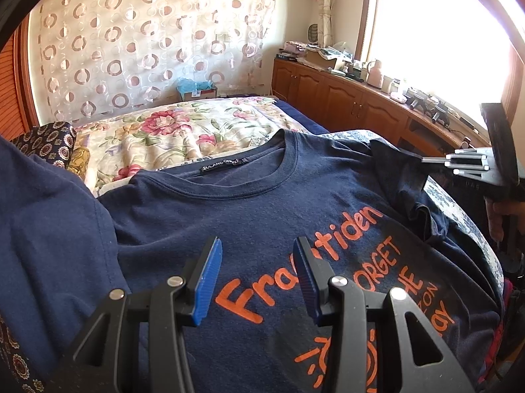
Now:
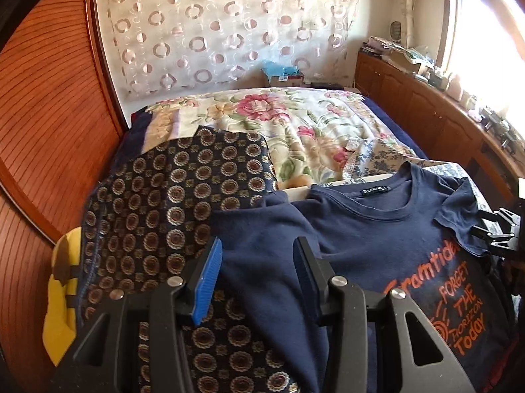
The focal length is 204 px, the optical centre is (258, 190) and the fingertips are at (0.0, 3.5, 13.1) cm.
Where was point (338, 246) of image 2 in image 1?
[153, 234]
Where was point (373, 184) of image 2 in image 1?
[222, 159]
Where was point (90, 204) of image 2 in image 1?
out of view
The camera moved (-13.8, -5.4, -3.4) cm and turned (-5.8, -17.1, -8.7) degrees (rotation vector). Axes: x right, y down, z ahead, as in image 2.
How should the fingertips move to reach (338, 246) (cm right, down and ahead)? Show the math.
In image 1: (153, 234)
Lens distortion: too large to triangulate
Depth ≈ 21.6 cm
Right of the camera ≈ 9.1 cm
Down from the camera ≈ 6.5 cm
From the fingertips = (right, down, depth) - fingertips = (9.1, 6.5, 21.6) - (0.0, 3.5, 13.1) = (9.1, 3.0, 8.5) cm
Between the fingers? no
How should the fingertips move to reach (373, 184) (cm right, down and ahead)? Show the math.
In image 1: (222, 159)
Lens distortion: too large to triangulate
Depth ≈ 27.6 cm
Right of the camera ≈ 17.5 cm
Down from the camera ≈ -0.8 cm
From the fingertips = (right, down, depth) - fingertips = (17.5, -0.8, 27.6) - (0.0, 3.5, 13.1) = (17.5, -4.3, 14.5) cm
Between the fingers? no
